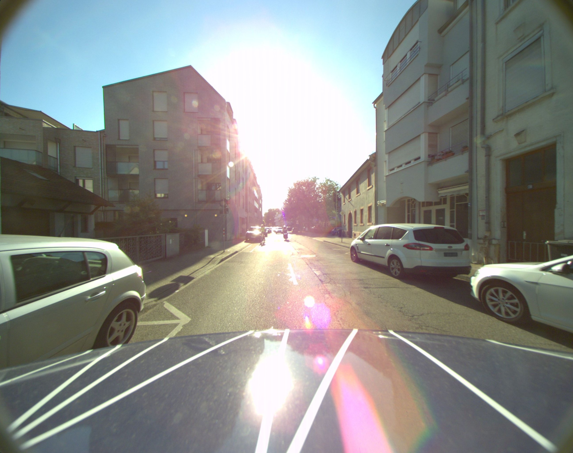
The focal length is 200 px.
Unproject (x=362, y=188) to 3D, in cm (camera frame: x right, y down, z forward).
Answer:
(691, -369, 1864)

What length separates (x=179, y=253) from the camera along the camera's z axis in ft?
34.2

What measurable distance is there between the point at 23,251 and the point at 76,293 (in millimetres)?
927

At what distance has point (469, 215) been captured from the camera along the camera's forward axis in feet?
24.3

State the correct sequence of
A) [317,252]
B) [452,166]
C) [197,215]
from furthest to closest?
1. [197,215]
2. [317,252]
3. [452,166]

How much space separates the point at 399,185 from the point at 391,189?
697mm

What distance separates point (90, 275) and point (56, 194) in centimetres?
1360

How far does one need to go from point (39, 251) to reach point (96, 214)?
18446mm

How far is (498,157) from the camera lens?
6.59 m

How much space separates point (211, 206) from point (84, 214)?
925 centimetres

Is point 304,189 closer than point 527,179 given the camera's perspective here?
No

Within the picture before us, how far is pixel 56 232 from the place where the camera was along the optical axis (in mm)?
11541

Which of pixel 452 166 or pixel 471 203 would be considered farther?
pixel 452 166

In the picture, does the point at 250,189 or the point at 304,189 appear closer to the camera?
the point at 250,189

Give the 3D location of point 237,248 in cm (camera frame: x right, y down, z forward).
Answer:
(-394, 155, 1577)

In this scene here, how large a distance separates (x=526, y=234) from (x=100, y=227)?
22869mm

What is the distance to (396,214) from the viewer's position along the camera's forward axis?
48.0 feet

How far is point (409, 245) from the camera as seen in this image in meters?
5.42

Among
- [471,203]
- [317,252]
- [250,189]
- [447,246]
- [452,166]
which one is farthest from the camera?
[250,189]

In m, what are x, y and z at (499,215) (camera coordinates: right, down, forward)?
(6.94, -0.43, 6.60)

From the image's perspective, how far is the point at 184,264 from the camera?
894 cm

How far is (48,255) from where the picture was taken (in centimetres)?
220

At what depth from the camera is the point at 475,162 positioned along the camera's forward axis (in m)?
7.34
